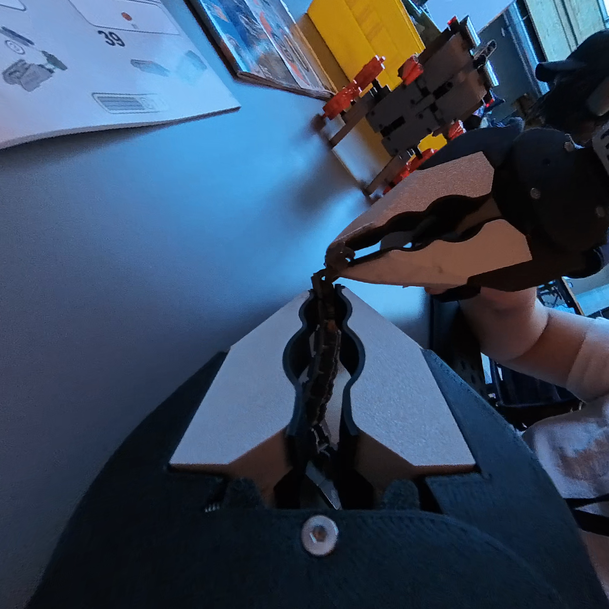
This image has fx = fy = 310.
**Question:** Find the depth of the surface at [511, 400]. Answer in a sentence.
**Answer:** In this image, the depth of the surface at [511, 400] is roughly 158.1 centimeters.

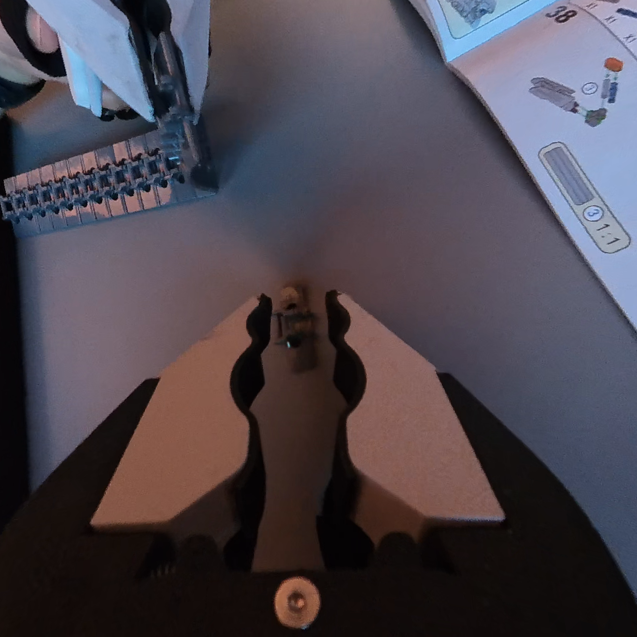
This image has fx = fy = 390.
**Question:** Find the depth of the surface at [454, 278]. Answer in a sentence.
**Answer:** In this image, the depth of the surface at [454, 278] is roughly 15.5 centimeters.

